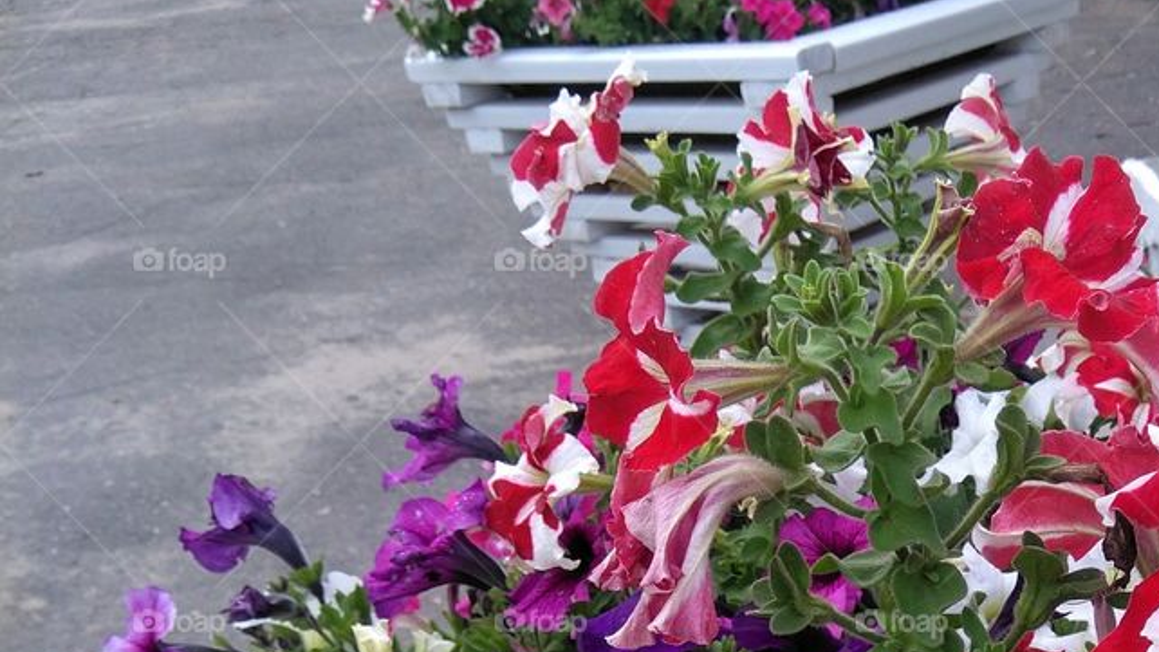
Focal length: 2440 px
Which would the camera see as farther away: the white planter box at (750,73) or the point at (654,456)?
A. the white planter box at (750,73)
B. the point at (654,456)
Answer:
A
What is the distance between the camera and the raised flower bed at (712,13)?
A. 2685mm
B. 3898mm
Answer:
B
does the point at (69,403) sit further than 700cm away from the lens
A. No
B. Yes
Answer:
A
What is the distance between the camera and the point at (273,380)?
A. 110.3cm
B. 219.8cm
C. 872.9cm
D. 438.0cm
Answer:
D
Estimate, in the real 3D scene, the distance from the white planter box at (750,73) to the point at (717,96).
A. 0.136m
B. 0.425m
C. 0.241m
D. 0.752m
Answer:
A
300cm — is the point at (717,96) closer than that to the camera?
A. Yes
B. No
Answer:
B
